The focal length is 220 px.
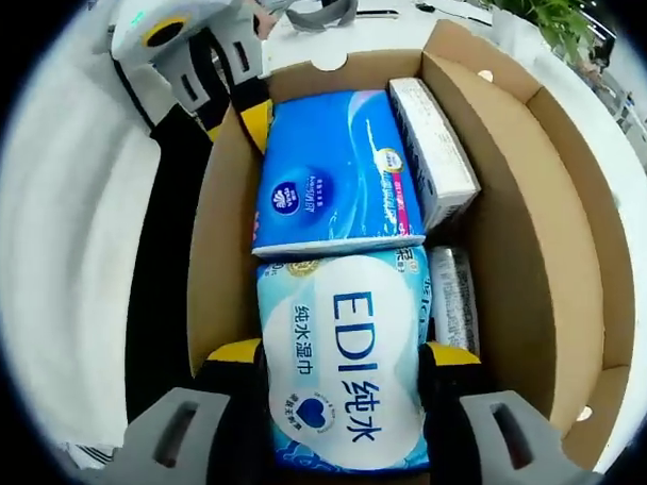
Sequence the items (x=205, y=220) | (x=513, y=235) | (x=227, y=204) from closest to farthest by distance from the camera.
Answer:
(x=513, y=235)
(x=205, y=220)
(x=227, y=204)

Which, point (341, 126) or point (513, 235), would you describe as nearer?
point (513, 235)

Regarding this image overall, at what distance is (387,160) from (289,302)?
96mm

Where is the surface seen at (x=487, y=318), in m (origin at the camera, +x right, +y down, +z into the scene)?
(0.093, 0.043, 0.098)

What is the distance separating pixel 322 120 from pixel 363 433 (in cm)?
18.8

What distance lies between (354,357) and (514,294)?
0.266ft

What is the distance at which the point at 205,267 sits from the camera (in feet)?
0.326

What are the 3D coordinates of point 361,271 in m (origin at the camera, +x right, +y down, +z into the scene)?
(0.018, 0.014, 0.105)

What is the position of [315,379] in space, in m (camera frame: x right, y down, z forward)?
(-0.004, 0.062, 0.089)

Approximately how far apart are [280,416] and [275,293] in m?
0.066

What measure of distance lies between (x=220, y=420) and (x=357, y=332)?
0.223 ft

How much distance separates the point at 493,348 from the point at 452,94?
0.156 metres

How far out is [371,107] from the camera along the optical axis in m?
0.142

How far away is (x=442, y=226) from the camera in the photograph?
0.129 m

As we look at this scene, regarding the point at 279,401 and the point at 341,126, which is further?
the point at 341,126

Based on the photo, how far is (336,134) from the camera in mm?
135

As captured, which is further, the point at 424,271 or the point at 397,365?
the point at 424,271

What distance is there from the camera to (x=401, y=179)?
0.384 feet

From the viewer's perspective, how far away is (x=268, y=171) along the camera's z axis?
0.138m

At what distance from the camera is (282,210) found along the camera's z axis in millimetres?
122

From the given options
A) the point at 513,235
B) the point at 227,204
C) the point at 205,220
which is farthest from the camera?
the point at 227,204

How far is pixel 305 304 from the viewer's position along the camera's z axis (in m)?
0.105

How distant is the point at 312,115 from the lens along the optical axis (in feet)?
0.484
